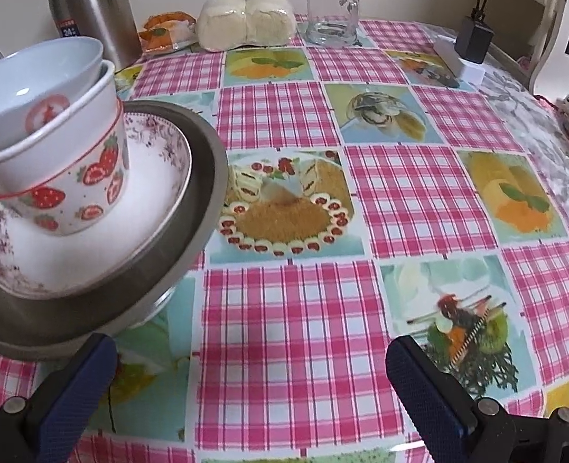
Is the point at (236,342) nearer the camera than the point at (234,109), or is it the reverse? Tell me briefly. The closer one is the point at (236,342).
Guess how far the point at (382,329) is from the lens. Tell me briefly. It's about 202 mm away.
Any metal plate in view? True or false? True
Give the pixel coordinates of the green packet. I don't see a green packet.
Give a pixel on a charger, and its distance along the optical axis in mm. (472,39), 362 mm
